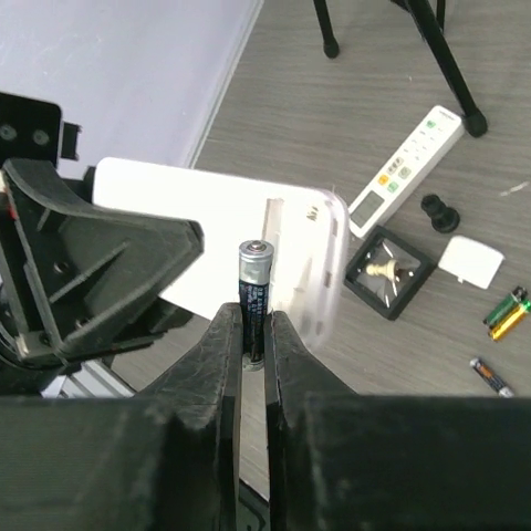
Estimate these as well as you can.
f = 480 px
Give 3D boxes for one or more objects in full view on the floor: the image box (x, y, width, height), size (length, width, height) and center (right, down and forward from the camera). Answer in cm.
- black chess pawn: [420, 195, 40, 38]; [2.4, 1.7, 5.2]; [16.0, -4.5, 43.3] cm

